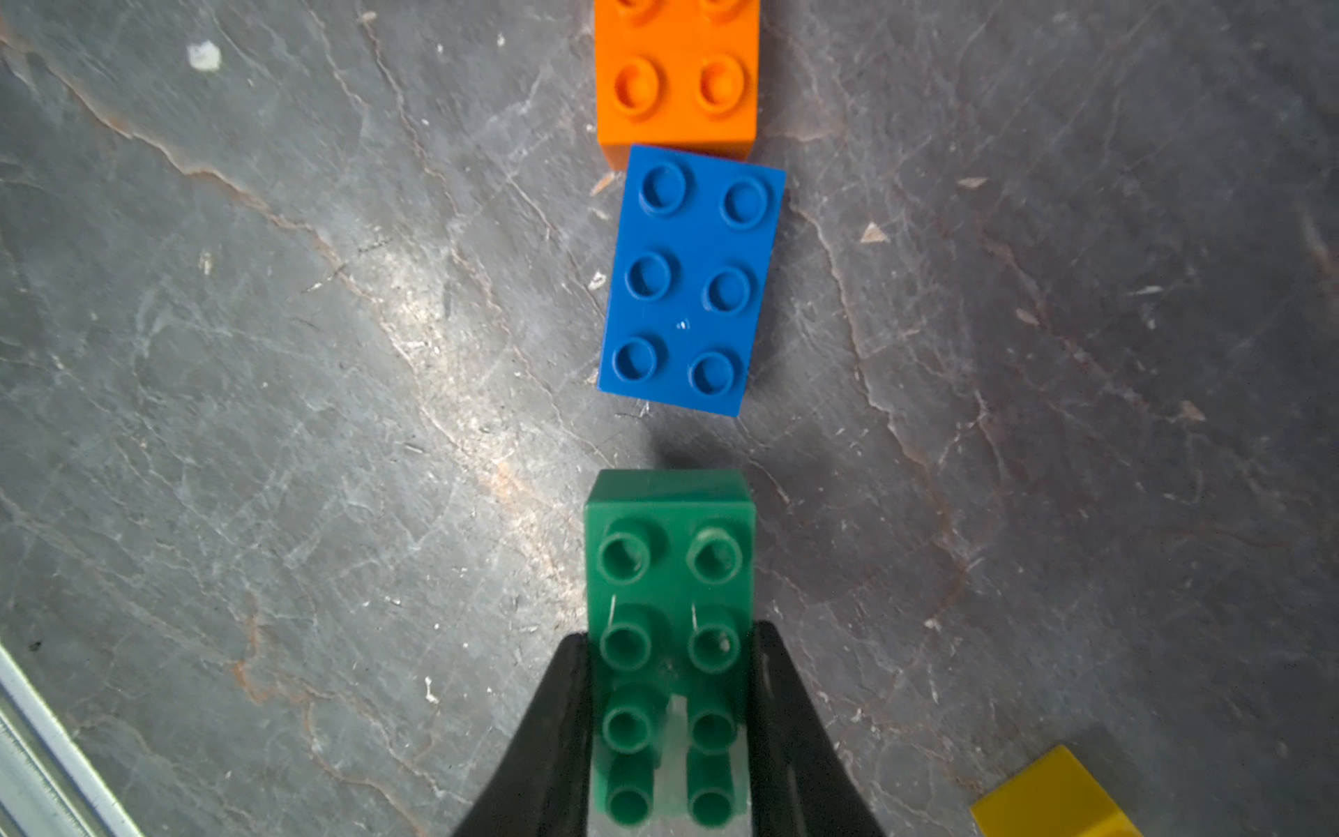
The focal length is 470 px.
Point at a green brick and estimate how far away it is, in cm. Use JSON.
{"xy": [671, 524], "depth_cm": 8.6}
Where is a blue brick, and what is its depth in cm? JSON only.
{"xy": [699, 204], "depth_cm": 9.5}
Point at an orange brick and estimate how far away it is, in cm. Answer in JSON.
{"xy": [676, 50], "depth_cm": 9.1}
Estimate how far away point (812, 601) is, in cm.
12.9
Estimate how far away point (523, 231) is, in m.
0.116
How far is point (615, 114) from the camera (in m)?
0.093
